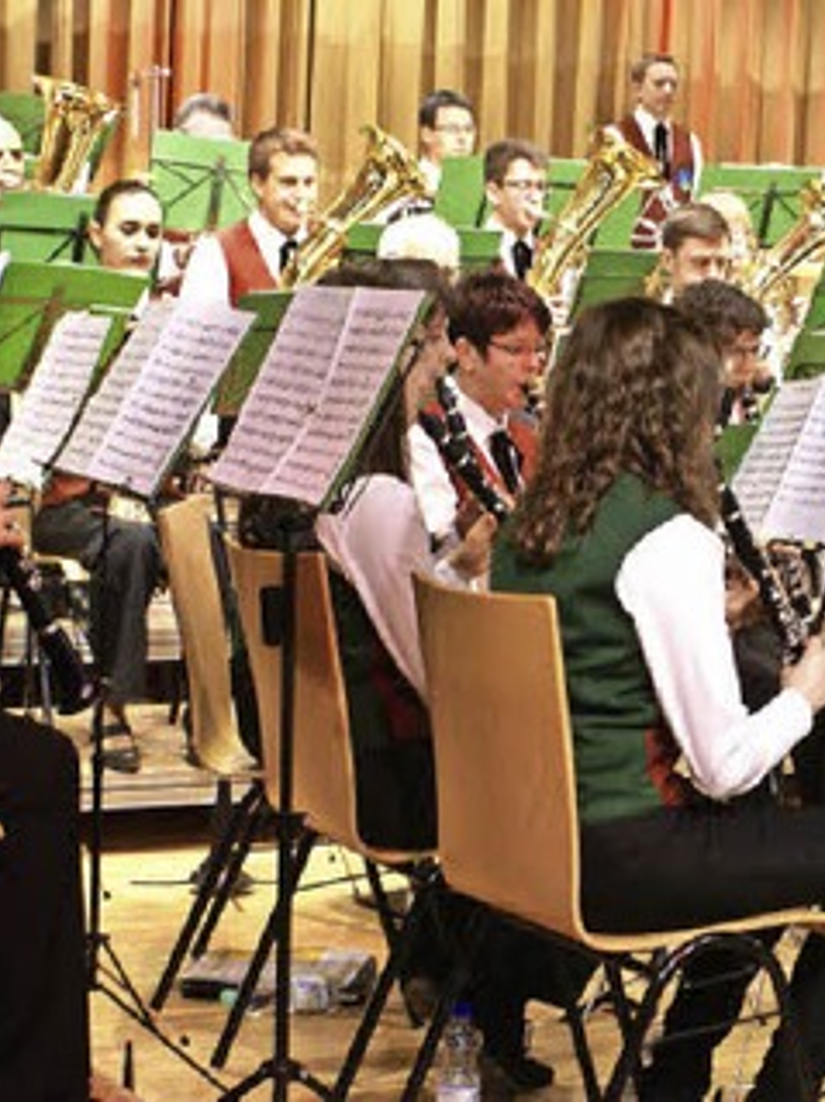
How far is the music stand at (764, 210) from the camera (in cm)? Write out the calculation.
Endpoints: (703, 175), (821, 175)
Real size ~ 40.8 cm
Size in pixels = 821 - 703 = 118 px
Focal length ~ 2730 px
Depth = focal length * real size / size in pixels = 2730 * 40.8 / 118 = 943.9 cm
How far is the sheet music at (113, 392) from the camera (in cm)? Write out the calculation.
Endpoints: (160, 303), (80, 478)
Real size ~ 32.0 cm
Size in pixels = sqrt((160 - 80)**2 + (478 - 303)**2) = 192 px
Depth = focal length * real size / size in pixels = 2730 * 32.0 / 192 = 455.0 cm
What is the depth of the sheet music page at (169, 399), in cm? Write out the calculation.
Endpoints: (219, 302), (121, 490)
Real size ~ 31.8 cm
Size in pixels = sqrt((219 - 121)**2 + (490 - 302)**2) = 212 px
Depth = focal length * real size / size in pixels = 2730 * 31.8 / 212 = 409.5 cm
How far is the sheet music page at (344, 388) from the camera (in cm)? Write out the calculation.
Endpoints: (360, 286), (307, 506)
Real size ~ 30.8 cm
Size in pixels = sqrt((360 - 307)**2 + (506 - 286)**2) = 226 px
Depth = focal length * real size / size in pixels = 2730 * 30.8 / 226 = 372.1 cm
